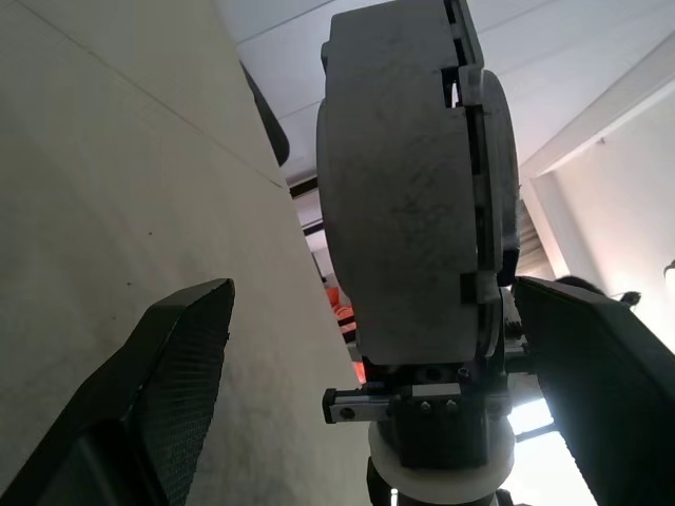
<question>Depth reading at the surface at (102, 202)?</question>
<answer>Approximately 167 millimetres.</answer>
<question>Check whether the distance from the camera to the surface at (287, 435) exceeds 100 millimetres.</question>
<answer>yes</answer>
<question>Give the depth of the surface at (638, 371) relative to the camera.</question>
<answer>Roughly 60 millimetres.</answer>
